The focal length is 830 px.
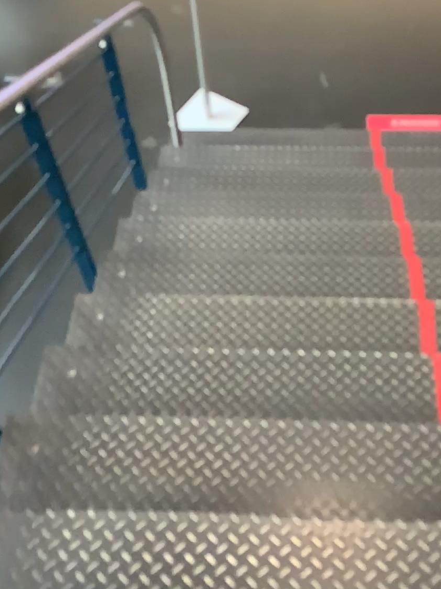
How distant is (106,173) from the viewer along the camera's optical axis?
13.9 ft

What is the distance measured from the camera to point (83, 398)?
7.60ft

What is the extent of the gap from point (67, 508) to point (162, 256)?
136cm

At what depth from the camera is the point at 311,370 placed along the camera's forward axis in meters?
2.36

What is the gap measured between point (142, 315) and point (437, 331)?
3.09 feet

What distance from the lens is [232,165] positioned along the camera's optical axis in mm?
3970

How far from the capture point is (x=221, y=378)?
2.35 meters

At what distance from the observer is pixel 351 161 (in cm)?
396

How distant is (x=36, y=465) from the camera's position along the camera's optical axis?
2.04 meters

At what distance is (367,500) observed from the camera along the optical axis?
189cm

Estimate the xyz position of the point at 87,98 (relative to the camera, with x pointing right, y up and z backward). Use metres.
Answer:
(-0.74, 1.09, -4.63)

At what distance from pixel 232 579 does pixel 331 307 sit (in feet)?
3.79

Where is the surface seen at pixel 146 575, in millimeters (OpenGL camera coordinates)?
(-148, -565, -1697)

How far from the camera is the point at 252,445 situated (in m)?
2.08

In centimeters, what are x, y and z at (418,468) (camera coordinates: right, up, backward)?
(47, -42, -196)
